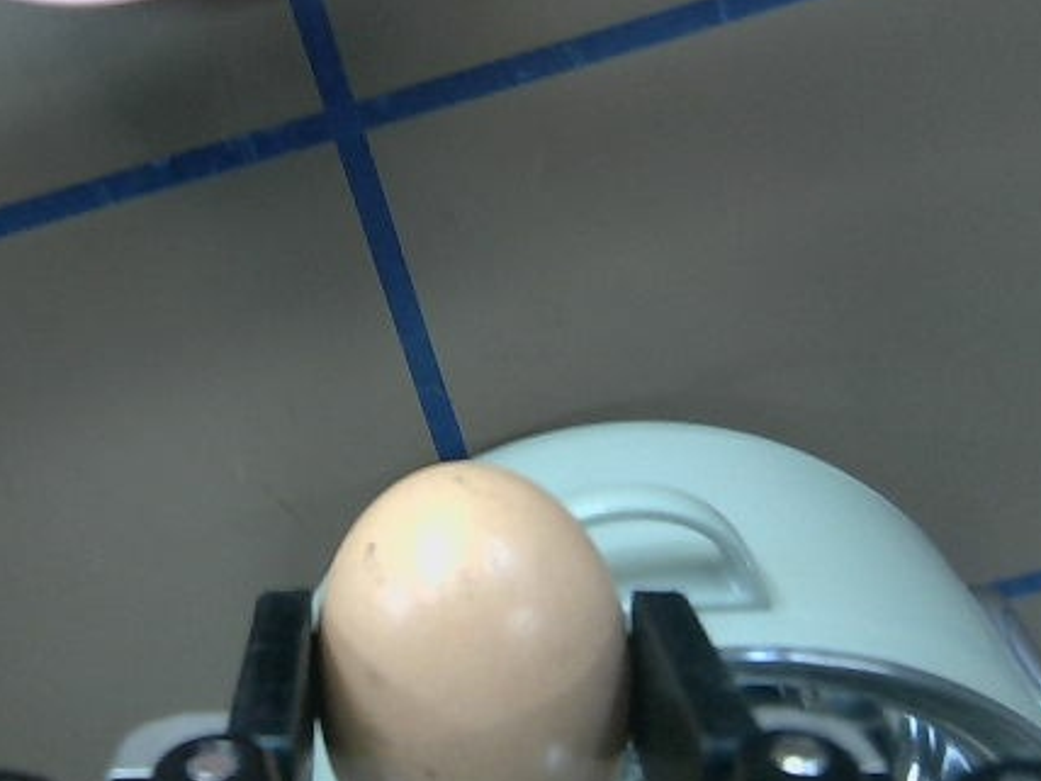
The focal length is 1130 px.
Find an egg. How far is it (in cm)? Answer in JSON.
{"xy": [470, 626], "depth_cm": 13.2}
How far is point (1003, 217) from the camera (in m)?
0.362
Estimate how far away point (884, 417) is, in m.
0.384
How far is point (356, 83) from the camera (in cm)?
34.7
